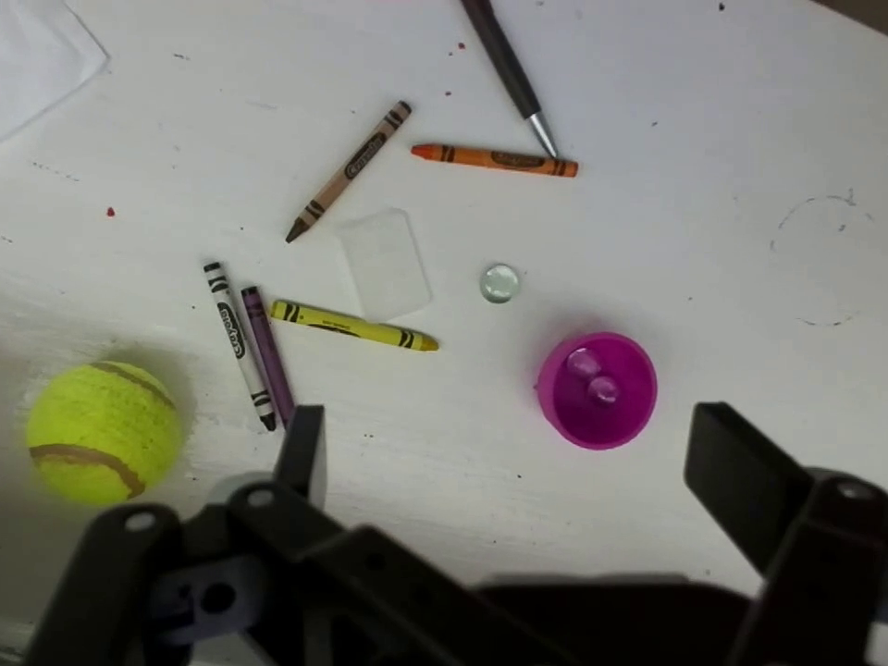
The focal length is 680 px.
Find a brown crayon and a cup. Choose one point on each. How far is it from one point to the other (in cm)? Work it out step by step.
Brown crayon: pixel (400, 109), depth ~ 34.4 cm
Cup: pixel (598, 424), depth ~ 36.3 cm
Gap in the image plane ~ 19.4 cm
Depth gap = 36.3 - 34.4 = 1.9 cm
Straight-line distance = sqrt(gap in the image plane**2 + depth gap**2) = sqrt(19.4**2 + 1.9**2) = 19.5 cm
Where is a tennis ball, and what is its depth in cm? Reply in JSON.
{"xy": [104, 424], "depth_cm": 27.9}
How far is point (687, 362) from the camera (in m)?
0.387
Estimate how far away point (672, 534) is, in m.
0.394
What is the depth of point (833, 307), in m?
0.398
